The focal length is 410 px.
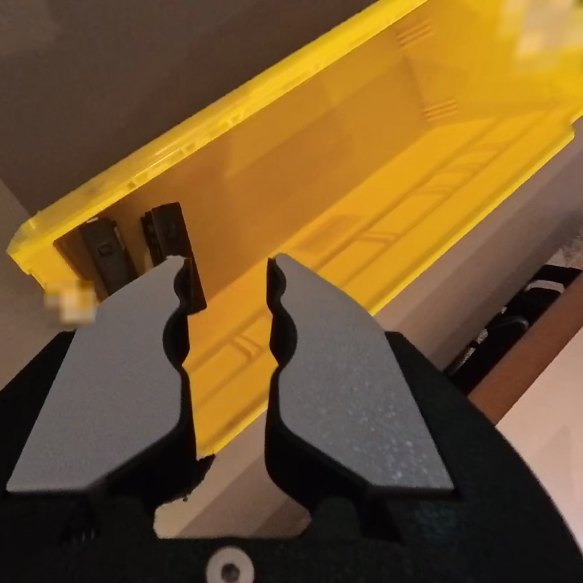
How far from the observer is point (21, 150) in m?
0.185

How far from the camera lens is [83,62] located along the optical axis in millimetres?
195

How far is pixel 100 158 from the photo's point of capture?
20.6cm

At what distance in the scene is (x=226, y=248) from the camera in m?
0.248

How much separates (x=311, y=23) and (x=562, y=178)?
0.290 m

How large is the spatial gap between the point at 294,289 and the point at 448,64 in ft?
0.808

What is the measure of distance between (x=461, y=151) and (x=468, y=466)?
235 mm

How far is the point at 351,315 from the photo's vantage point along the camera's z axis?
103 mm

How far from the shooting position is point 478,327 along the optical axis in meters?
0.391

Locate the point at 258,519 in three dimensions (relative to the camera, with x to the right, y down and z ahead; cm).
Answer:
(-2.8, 16.6, 29.8)

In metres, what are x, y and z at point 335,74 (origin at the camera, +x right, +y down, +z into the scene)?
(0.025, -0.141, 0.269)

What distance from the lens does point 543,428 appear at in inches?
14.01

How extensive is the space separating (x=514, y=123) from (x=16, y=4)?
0.277 metres

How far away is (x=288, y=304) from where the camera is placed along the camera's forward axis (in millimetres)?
104

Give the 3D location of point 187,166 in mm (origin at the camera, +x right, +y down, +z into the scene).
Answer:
(-62, -72, 226)

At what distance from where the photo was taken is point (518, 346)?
0.366 m

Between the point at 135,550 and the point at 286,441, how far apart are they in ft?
0.097
